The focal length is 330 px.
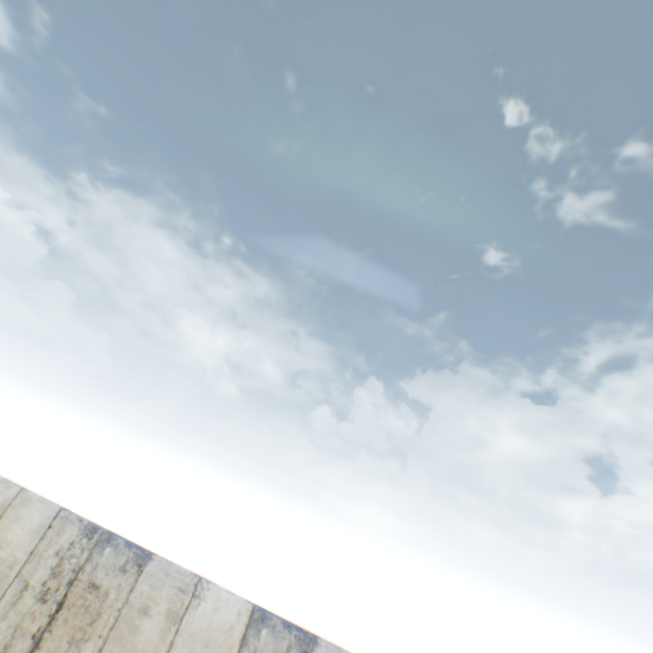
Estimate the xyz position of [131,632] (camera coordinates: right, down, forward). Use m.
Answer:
(-3.70, 5.79, 6.18)

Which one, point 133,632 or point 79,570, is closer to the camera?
point 133,632

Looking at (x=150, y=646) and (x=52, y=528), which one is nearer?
(x=150, y=646)

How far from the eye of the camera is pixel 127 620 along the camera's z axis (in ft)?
20.6

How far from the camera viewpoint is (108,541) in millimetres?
7000

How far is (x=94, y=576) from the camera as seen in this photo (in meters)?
6.68

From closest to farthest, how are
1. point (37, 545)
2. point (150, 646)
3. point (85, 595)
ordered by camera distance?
point (150, 646), point (85, 595), point (37, 545)

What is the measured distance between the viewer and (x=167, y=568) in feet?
21.9

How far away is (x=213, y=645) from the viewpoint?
6.01 m

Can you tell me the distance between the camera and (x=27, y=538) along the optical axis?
713cm

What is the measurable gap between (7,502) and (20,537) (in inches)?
37.6

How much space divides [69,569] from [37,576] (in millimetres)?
666

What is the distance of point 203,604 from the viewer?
20.8 ft

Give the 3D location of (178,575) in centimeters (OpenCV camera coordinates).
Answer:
(-300, 504, 660)

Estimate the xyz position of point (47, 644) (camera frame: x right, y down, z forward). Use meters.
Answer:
(-5.27, 6.00, 6.17)

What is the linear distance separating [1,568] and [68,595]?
172 centimetres

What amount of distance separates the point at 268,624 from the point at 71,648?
3.72 m

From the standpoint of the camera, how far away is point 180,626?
20.3 feet

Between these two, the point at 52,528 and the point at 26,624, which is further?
the point at 52,528

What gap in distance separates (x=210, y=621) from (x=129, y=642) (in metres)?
1.53

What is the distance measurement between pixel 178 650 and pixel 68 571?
2848 mm

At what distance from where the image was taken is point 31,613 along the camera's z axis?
6430 mm

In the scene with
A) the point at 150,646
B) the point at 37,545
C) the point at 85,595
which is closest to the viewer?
the point at 150,646
